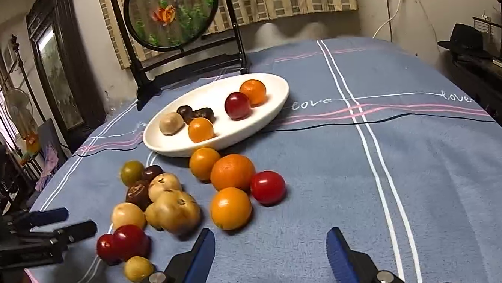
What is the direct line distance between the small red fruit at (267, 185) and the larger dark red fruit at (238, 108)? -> 17.6 cm
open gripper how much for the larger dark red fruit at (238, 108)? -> 3.9 cm
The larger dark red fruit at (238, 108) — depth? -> 33.6 cm
